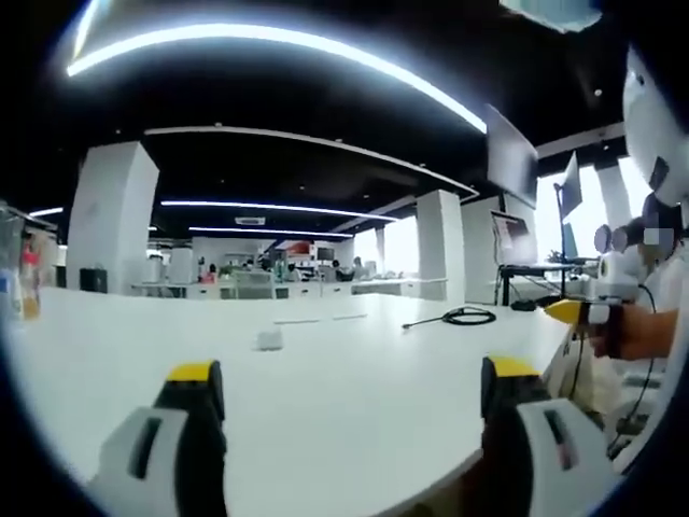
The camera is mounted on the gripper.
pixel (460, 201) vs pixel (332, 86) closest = pixel (332, 86)
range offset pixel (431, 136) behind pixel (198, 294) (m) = 0.83
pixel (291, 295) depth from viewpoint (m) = 2.57
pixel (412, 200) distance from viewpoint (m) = 5.41
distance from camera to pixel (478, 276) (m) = 4.54
